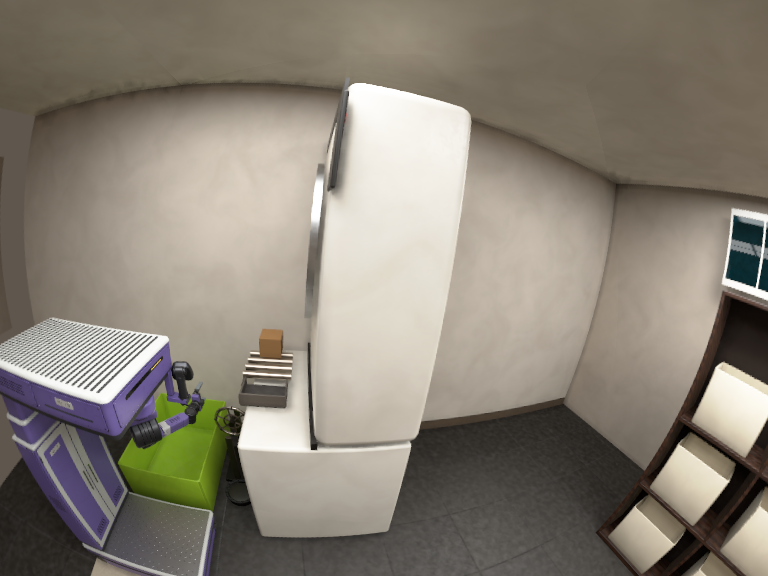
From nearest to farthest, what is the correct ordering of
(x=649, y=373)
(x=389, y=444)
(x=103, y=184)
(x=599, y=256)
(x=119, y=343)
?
(x=119, y=343), (x=389, y=444), (x=103, y=184), (x=649, y=373), (x=599, y=256)

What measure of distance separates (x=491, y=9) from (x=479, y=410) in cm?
306.7

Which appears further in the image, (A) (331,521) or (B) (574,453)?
(B) (574,453)

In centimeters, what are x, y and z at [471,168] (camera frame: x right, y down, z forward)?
(66.0, -90.1, 206.2)

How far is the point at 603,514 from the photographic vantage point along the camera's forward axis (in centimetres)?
140.0

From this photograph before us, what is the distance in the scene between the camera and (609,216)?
254.4 cm

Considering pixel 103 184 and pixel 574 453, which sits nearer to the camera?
pixel 103 184

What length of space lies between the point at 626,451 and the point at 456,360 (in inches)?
87.10

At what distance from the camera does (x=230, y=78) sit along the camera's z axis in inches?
56.55

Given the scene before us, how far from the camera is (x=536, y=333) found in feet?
8.640

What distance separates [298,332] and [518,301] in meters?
1.868

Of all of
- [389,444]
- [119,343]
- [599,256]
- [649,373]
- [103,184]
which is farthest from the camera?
[599,256]

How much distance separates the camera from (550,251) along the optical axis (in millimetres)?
2432

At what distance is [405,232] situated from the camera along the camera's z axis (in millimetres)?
990

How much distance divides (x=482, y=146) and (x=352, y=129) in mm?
1567

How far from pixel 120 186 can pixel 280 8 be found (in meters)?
1.680

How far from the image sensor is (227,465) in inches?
68.61

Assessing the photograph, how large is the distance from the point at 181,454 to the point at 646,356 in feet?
13.744

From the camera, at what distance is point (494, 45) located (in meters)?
0.942

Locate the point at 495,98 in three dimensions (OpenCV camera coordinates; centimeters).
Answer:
(68.9, -117.2, 149.8)

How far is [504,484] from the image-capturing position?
6.189ft

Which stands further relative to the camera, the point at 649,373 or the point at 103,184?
the point at 649,373

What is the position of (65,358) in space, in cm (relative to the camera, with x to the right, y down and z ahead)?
(-107.8, 23.9, 57.1)
